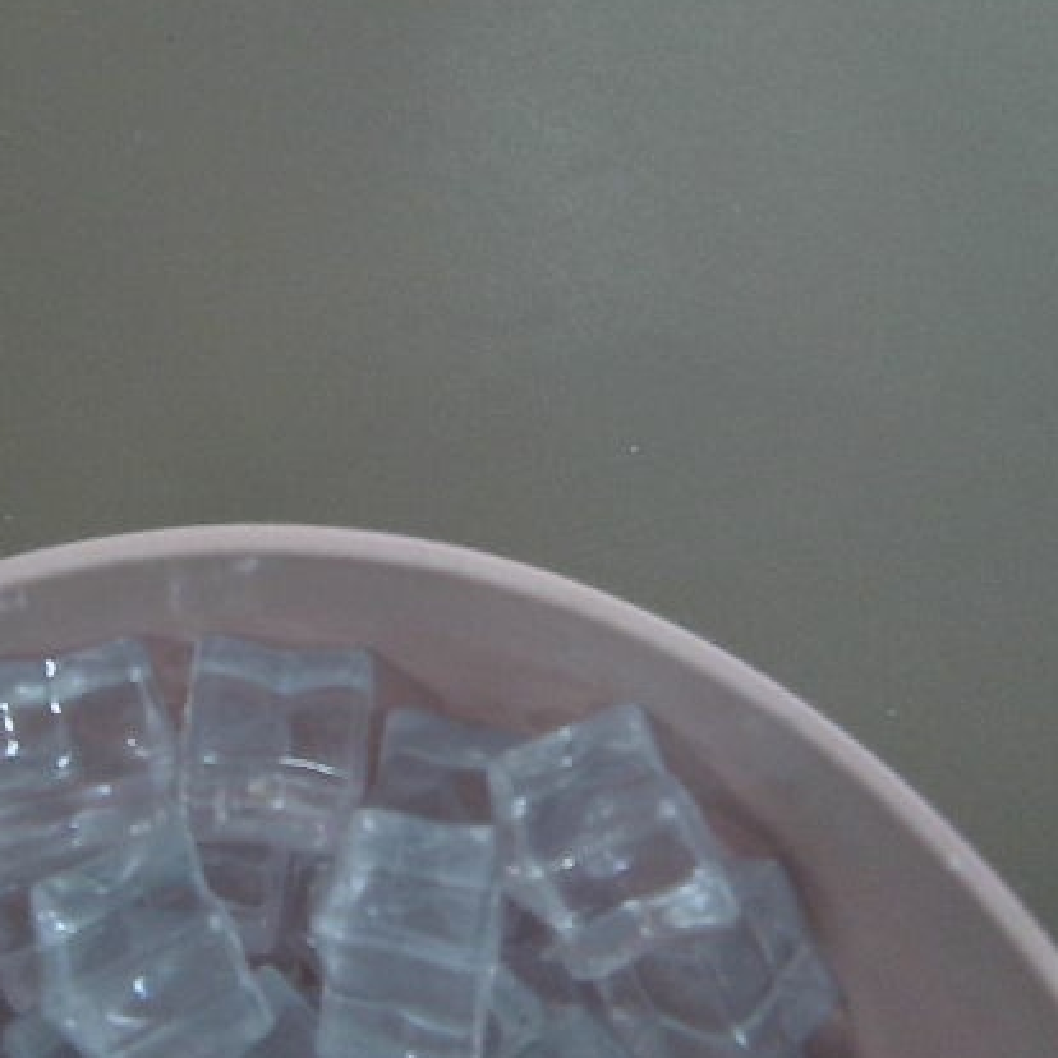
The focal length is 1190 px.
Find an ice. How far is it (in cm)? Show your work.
Position in the image: (581, 793)
Opposite edges: (553, 732), (648, 947)
Apparent size = sqrt((648 - 553)^2 + (947 - 732)^2) = 235 px
True size: about 3.2 cm
Depth = focal length * true size / apparent size = 1190 * 3.2 / 235 = 16.2 cm
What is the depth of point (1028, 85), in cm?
28.5
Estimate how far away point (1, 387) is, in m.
0.249
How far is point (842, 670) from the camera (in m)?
0.234
